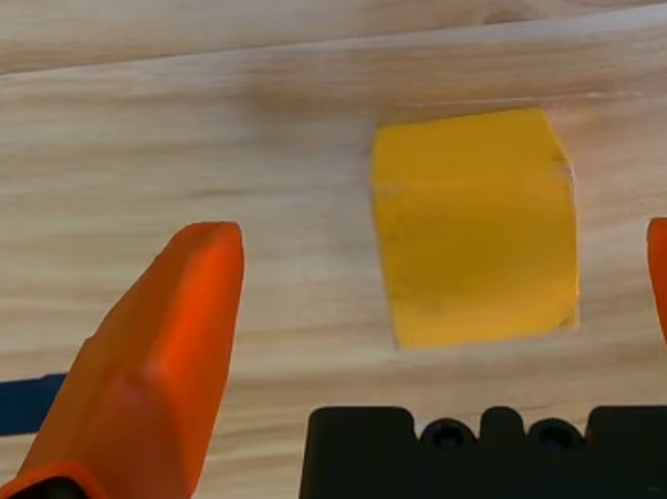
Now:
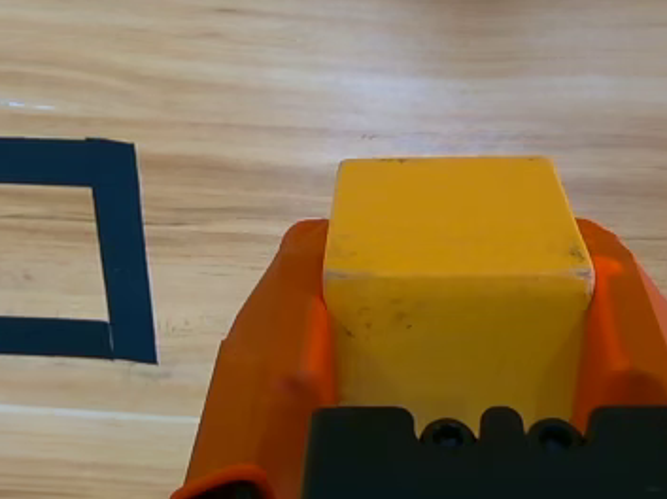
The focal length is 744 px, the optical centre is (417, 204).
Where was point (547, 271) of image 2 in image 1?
moved
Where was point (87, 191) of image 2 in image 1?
hidden
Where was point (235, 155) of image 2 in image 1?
[253, 369]
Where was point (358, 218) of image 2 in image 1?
moved
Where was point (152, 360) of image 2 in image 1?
out of view
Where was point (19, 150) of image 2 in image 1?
out of view
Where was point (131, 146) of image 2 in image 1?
hidden
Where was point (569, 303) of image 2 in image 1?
moved
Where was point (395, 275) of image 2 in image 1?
moved
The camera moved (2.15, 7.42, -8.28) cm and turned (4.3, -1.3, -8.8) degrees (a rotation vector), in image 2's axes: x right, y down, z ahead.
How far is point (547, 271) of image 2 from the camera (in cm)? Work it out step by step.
In image 1: it moved, so can't triangulate
Depth by eye ≈ 11.7 cm
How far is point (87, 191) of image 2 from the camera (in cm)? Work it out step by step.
In image 1: hidden, so can't triangulate
Depth by eye ≈ 30.0 cm
